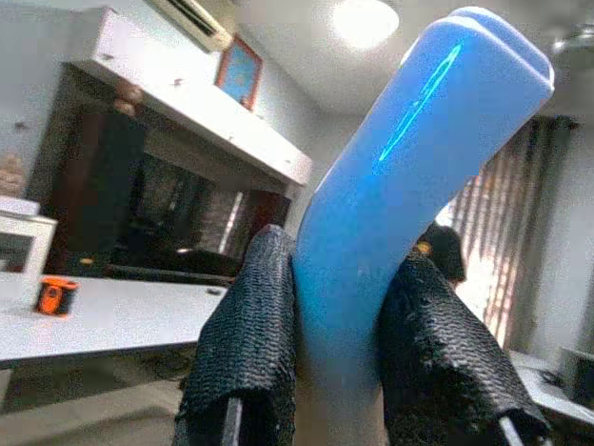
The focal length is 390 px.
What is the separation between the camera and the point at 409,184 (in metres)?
0.069

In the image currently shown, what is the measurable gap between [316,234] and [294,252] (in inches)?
0.43

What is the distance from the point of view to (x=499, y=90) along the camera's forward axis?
0.214 ft

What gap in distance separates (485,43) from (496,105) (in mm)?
11

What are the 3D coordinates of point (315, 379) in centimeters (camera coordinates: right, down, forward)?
(0.4, 3.1, 7.7)

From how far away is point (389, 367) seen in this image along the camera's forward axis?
7.2cm

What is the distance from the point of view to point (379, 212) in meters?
0.070

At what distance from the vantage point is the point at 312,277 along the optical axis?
0.073 meters

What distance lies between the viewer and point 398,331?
2.73 inches

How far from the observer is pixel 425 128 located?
6.7 centimetres

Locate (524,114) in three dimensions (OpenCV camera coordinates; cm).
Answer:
(4.4, -2.1, 7.4)

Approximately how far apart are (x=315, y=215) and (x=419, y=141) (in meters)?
0.023

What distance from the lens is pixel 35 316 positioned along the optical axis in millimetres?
865

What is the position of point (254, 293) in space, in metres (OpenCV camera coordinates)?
(-0.007, 0.012, 0.068)

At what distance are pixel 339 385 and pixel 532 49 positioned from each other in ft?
0.265

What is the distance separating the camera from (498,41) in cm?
6.2
